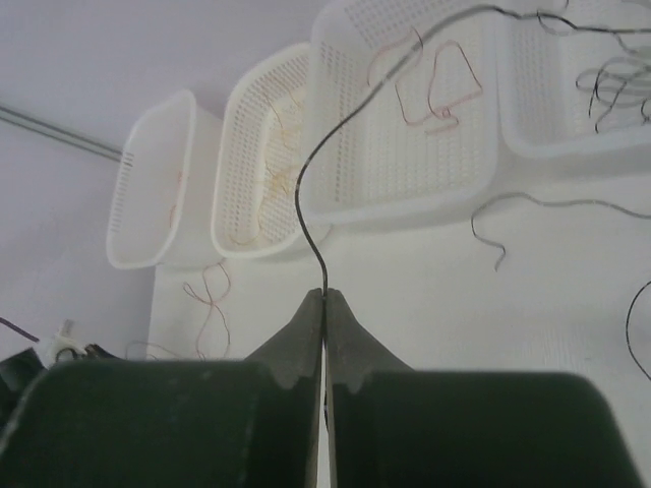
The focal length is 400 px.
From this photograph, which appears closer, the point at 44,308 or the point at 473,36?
the point at 473,36

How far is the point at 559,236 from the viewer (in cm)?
41.6

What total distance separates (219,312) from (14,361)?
1.030 ft

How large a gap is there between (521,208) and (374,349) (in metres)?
0.421

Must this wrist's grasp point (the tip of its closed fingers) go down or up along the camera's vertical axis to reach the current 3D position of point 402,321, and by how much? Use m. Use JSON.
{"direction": "down", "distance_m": 0.076}

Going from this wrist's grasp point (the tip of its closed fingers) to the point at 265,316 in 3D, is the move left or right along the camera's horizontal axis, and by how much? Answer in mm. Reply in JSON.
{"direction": "left", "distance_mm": 102}

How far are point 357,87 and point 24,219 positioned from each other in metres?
0.746

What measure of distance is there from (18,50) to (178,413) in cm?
93.8

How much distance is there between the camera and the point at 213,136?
0.731 meters

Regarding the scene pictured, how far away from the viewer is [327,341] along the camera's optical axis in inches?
3.62

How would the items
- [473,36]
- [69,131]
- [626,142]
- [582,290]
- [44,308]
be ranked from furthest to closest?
[69,131] > [44,308] > [473,36] > [582,290] > [626,142]

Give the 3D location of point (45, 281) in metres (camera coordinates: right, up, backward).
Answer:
(-0.606, -0.068, -0.845)

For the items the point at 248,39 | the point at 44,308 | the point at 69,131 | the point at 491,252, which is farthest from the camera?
the point at 69,131

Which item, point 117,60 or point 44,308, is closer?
point 117,60

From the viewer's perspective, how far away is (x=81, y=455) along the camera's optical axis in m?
0.030

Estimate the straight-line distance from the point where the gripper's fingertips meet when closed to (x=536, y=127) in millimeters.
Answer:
328

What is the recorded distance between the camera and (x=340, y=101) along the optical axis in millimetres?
595

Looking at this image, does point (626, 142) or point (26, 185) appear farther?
point (26, 185)

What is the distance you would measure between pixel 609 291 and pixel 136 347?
38.21 inches

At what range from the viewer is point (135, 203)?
875mm

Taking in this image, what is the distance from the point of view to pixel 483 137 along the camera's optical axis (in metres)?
0.384

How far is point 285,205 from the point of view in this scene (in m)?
0.690

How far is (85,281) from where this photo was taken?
90.7 cm

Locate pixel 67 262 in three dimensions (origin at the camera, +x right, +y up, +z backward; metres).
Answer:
(-0.582, -0.030, -0.884)

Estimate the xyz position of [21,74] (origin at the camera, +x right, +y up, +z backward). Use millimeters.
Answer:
(-595, 341, -768)

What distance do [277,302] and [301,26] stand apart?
1.522 feet

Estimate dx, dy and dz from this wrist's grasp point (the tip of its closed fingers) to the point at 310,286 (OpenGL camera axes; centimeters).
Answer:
(-2.4, -4.0, -47.5)
